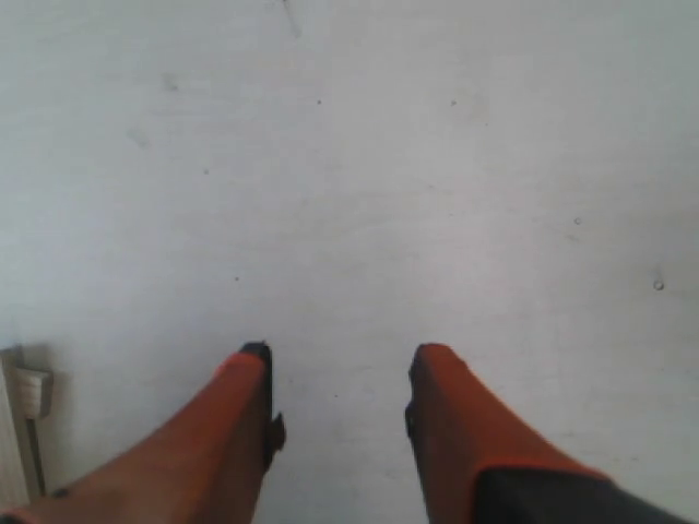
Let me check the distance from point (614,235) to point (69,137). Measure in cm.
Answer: 22.2 cm.
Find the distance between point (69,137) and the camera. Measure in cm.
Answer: 22.8 cm.
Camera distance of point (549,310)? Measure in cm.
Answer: 20.6 cm.
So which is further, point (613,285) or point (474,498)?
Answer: Point (613,285).
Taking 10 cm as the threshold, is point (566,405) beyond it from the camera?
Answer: Yes.
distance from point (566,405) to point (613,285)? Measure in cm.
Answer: 4.9 cm.
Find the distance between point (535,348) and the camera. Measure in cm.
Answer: 20.6 cm.
